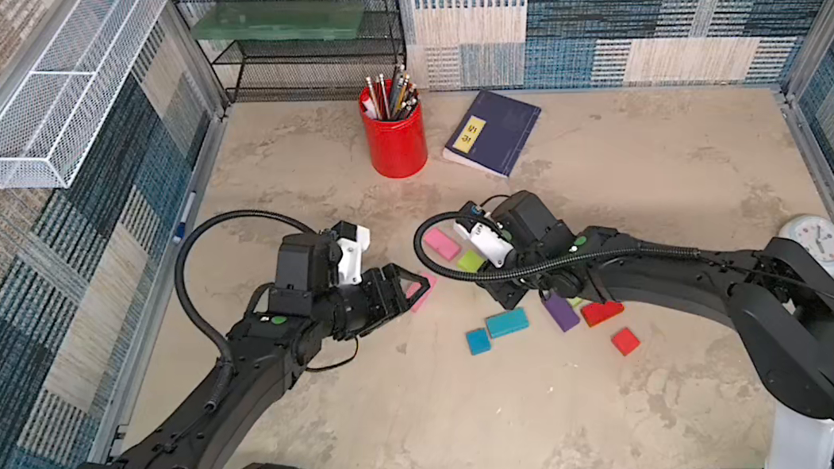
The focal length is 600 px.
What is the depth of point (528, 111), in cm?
120.0
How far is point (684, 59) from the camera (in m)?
1.231
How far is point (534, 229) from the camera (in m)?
0.724
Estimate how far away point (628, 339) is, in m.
0.901
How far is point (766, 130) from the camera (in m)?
1.167
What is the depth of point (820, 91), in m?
1.190
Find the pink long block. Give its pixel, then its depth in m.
(440, 241), 0.998 m
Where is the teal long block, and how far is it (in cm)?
(506, 323), 91.6 cm
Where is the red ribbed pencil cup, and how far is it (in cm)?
(397, 147), 108.1 cm
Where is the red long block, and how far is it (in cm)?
(593, 312), 93.4 cm
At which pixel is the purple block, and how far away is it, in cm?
(563, 312), 92.8 cm
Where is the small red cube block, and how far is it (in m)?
(624, 340), 0.901 m
